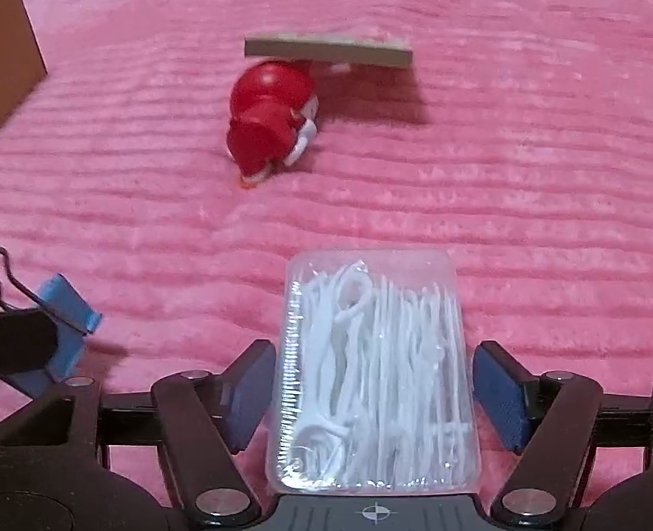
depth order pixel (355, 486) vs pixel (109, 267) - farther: pixel (109, 267)
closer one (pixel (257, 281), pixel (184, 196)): pixel (257, 281)
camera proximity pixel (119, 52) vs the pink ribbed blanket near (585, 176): pink ribbed blanket near (585, 176)
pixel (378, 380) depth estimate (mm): 125
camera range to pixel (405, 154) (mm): 251
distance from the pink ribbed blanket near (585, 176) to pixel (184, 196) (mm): 195
